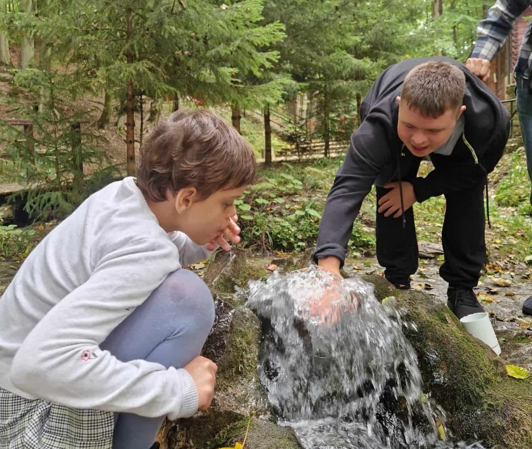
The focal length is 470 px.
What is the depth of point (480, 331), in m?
2.29
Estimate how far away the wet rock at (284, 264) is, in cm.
317.1
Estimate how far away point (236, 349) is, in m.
1.96
